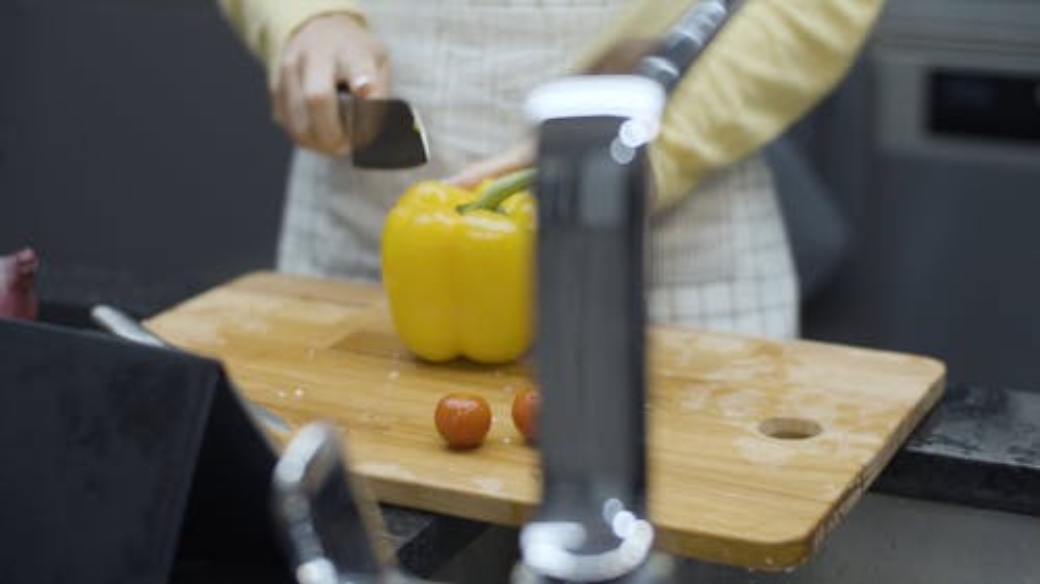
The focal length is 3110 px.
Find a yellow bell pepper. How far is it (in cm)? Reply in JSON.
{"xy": [462, 269], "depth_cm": 168.5}
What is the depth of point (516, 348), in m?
1.689
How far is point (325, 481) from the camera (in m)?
1.124
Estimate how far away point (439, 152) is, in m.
1.892
